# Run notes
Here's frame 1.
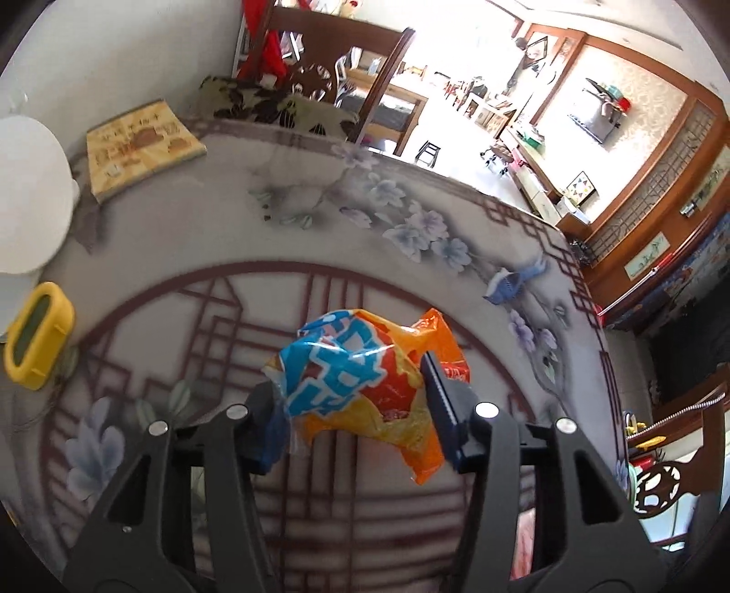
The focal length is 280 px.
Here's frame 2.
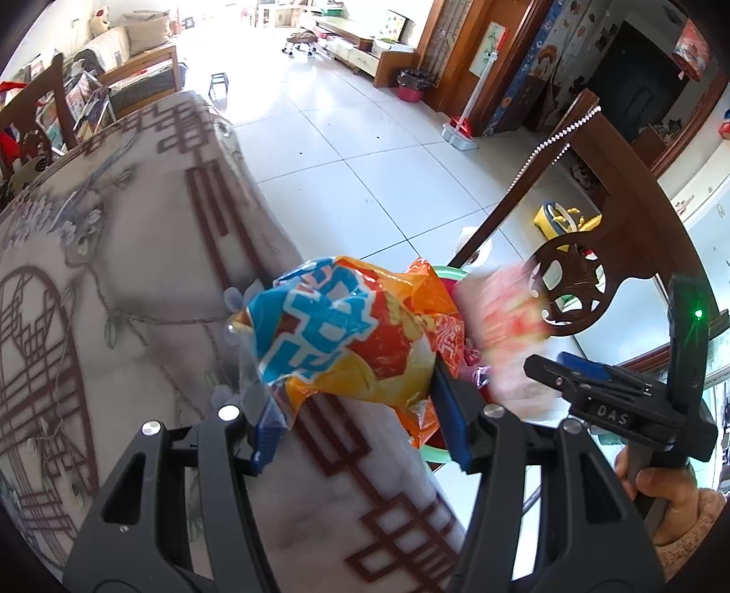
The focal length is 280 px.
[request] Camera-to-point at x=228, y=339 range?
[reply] Approx. 20.4 centimeters.
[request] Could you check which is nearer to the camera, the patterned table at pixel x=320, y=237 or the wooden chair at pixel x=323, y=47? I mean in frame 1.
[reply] The patterned table.
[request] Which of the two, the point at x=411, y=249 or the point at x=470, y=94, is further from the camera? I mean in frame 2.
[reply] The point at x=470, y=94.
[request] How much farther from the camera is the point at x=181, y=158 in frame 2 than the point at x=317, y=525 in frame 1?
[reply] 15.4 centimeters.
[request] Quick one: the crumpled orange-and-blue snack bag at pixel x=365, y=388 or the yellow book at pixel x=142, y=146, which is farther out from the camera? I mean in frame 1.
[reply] The yellow book.
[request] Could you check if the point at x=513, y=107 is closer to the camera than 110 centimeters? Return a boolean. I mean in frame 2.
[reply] False
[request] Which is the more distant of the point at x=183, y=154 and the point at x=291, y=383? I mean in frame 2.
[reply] The point at x=183, y=154.
